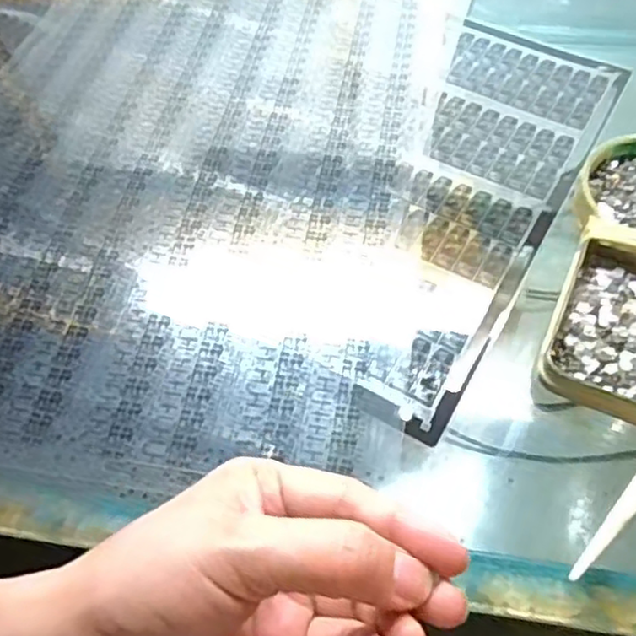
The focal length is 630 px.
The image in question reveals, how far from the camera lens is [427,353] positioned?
0.998 feet

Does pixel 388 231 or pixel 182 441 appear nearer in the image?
pixel 182 441

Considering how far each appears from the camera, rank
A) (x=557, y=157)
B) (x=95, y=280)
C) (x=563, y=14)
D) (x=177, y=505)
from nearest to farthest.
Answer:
(x=177, y=505) → (x=95, y=280) → (x=557, y=157) → (x=563, y=14)

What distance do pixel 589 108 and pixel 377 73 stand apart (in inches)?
5.44

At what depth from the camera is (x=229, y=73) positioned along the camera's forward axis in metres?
0.43

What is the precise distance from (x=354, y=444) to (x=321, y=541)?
10.7 cm

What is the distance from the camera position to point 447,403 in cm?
29.1

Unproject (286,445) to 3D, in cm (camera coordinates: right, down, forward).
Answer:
(-1.4, 5.7, 28.7)

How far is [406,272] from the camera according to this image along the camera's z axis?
0.33 m

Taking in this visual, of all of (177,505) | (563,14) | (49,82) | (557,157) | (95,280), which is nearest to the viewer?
(177,505)

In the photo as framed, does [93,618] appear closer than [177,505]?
Yes

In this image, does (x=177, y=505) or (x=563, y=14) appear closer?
(x=177, y=505)

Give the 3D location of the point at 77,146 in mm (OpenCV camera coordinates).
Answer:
(-151, -108, 390)

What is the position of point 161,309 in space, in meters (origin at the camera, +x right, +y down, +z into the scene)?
(-0.081, -0.005, 0.326)

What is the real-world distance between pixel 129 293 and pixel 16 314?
0.199 ft

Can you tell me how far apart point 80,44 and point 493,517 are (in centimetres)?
45.1

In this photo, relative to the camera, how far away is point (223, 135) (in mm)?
389

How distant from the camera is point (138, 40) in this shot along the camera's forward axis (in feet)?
1.49

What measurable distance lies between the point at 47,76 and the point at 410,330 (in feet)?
1.05

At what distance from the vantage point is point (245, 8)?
18.42 inches

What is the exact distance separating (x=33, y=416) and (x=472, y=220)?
0.24 m

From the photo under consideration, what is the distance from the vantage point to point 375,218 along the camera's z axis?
0.35 m

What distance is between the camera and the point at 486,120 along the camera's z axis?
15.39 inches
